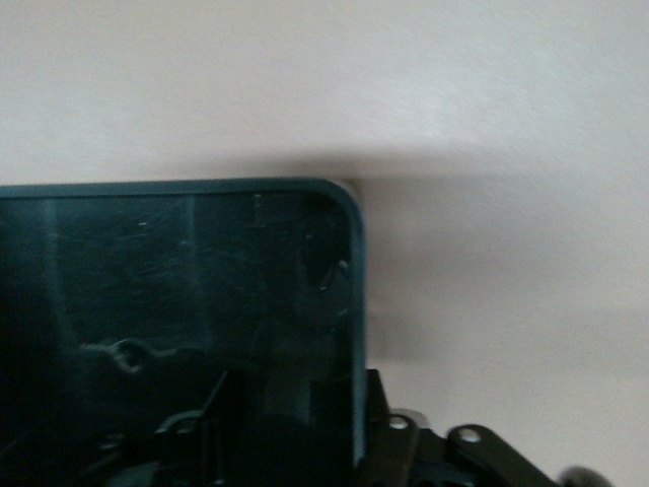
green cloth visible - no
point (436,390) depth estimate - 0.224 metres
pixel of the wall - (426,315)
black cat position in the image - not in view
